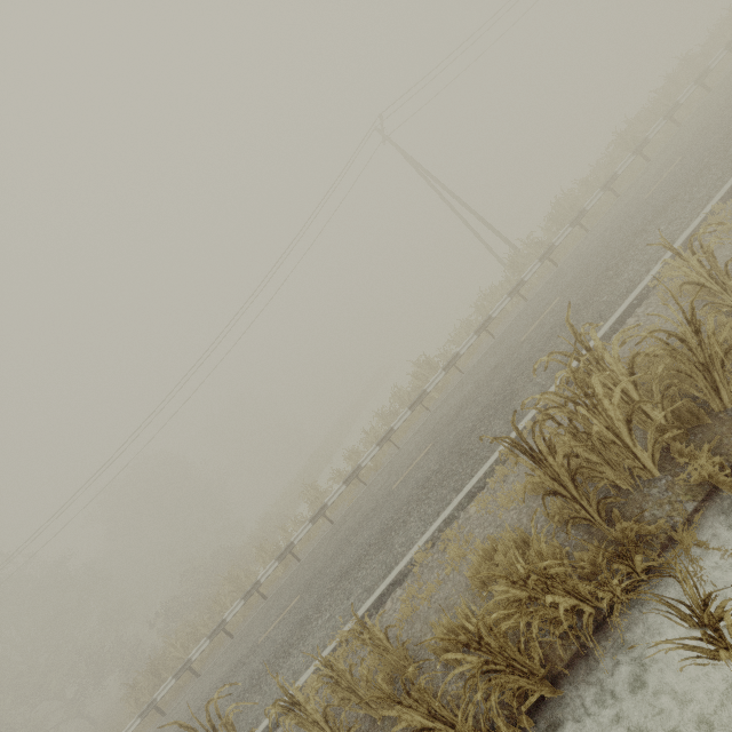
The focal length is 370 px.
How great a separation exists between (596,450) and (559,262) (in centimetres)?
1409

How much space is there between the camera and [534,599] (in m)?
3.19

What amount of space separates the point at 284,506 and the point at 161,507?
16571 millimetres

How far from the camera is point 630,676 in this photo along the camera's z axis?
10.9 ft

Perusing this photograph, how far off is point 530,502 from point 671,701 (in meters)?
2.55

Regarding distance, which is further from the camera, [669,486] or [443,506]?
[443,506]

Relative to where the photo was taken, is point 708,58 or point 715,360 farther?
point 708,58

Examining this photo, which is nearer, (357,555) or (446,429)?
(357,555)

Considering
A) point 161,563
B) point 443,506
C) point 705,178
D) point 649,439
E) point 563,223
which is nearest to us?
point 649,439

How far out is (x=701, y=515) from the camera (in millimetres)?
3631

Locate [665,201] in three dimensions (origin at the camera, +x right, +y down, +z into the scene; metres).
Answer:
(7.81, -4.29, 9.56)

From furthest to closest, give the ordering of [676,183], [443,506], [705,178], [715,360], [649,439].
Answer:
[676,183]
[705,178]
[443,506]
[649,439]
[715,360]

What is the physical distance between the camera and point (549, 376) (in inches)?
306

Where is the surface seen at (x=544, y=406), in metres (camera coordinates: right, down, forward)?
(3.49, 0.79, 7.14)

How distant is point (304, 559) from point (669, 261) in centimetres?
1395

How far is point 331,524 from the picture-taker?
605 inches

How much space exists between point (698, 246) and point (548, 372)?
3.53 metres

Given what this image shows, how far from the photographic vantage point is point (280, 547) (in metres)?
18.8
